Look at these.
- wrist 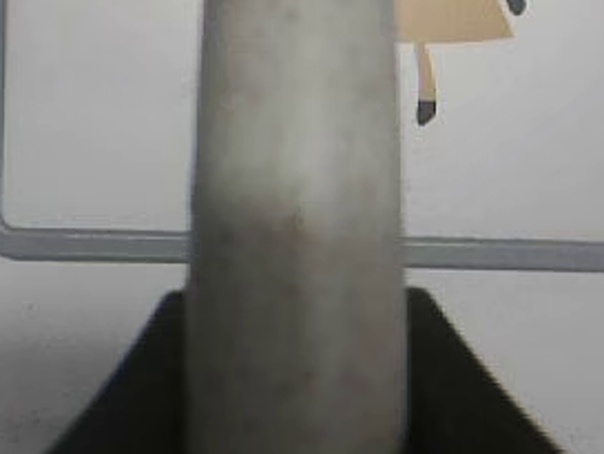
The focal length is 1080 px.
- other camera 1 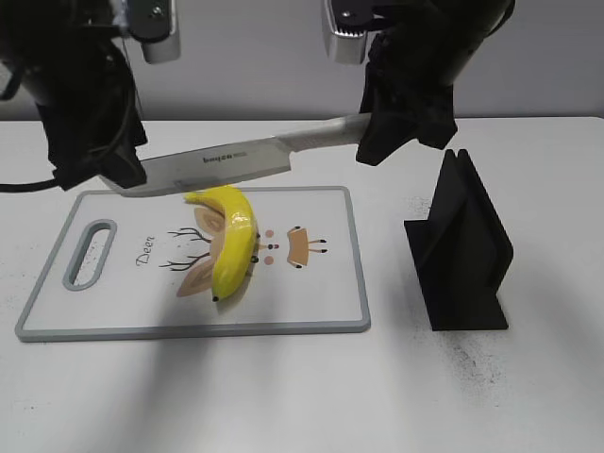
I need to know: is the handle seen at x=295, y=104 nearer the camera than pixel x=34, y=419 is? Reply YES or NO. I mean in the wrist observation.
YES.

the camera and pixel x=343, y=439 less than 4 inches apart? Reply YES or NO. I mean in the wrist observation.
YES.

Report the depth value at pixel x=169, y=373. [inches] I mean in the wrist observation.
It's roughly 3.9 inches from the lens.

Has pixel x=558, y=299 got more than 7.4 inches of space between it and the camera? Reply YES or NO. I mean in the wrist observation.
YES.

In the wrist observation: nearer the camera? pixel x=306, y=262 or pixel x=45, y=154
Pixel x=306, y=262, I think.

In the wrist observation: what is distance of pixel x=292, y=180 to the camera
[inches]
3.2 inches or so.

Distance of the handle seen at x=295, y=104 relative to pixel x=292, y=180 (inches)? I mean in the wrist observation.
Somewhere around 0.2 inches.

